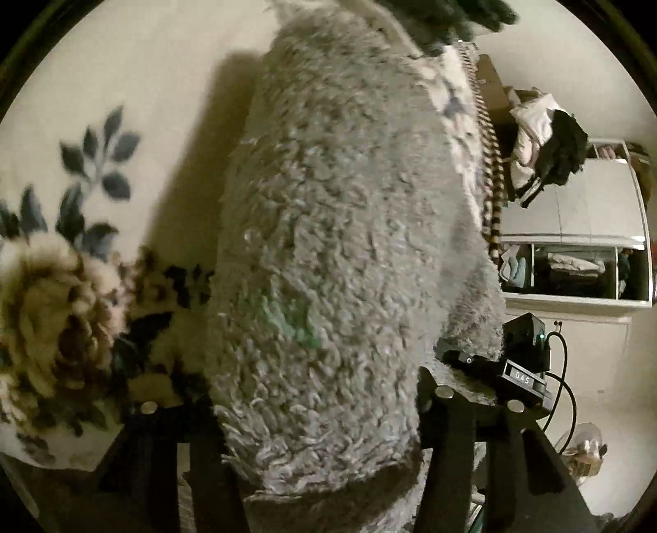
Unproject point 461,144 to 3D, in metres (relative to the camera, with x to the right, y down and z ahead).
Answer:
(0.230, -0.232, 0.355)

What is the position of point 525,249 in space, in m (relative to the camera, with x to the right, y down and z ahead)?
(1.978, -0.276, 1.989)

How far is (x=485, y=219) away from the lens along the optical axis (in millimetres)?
431

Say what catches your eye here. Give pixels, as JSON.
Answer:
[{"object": "cream floral blanket", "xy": [123, 82]}, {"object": "grey fleece pants", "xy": [349, 205]}, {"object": "cable", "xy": [565, 357]}]

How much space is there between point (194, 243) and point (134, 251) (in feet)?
0.130

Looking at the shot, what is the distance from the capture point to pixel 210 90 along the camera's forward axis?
11.5 cm

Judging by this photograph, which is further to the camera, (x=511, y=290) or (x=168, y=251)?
(x=511, y=290)

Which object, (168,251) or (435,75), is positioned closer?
(168,251)

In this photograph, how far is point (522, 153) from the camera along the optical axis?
45.42 inches

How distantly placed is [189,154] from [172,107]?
3.5 centimetres

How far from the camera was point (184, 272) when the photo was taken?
13.7cm

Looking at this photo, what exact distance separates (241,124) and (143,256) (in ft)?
0.343

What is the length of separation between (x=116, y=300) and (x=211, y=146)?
4.36 inches

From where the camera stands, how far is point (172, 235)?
128 millimetres

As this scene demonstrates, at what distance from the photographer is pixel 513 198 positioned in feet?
5.223

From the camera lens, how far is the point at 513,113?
3.664ft

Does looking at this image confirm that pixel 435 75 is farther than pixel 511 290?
No

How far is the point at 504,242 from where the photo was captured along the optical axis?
2.139 metres
